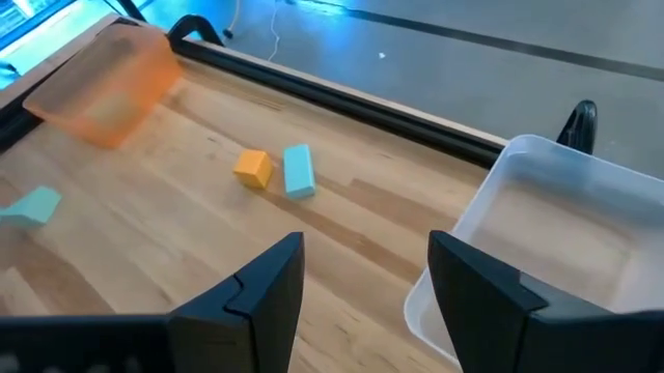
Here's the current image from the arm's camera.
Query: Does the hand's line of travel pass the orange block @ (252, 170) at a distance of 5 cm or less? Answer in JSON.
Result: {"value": false}
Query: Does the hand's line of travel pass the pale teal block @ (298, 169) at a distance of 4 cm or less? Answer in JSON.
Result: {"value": false}
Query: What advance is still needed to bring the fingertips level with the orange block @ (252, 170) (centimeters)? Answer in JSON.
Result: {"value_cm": 25.1}
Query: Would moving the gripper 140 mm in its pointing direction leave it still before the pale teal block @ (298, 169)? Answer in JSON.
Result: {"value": true}
